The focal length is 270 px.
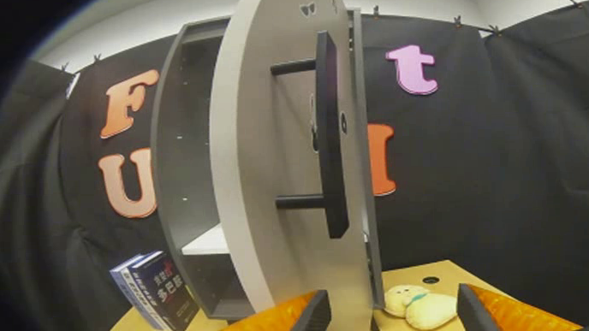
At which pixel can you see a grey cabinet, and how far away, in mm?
[185,162], 603 mm

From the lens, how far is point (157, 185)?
0.468 metres

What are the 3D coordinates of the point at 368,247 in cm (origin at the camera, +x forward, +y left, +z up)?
(46.2, -13.6, -15.5)

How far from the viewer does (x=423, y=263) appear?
87.0 cm

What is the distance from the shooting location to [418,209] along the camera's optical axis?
0.886m

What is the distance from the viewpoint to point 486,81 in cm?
85.7

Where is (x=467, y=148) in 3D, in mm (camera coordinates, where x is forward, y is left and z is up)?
(863, -678, 77)

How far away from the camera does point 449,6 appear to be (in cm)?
151.9

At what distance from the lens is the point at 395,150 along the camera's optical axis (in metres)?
0.905

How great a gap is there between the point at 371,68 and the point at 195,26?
2.257 feet

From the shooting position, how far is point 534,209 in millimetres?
659

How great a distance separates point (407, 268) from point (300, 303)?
87.9 centimetres

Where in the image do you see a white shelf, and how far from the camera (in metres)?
[208, 242], 0.562 metres

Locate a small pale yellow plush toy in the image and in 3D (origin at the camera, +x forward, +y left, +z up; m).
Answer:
(423, 307), at (0.472, -0.278, -0.332)

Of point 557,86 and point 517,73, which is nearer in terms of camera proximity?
point 557,86

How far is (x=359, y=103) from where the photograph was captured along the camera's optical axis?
462mm

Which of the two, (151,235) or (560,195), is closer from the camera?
(560,195)

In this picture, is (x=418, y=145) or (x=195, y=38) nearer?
(x=195, y=38)

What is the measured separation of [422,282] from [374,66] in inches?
32.59

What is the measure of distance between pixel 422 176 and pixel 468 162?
219 mm

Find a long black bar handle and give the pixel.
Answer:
(330,136)
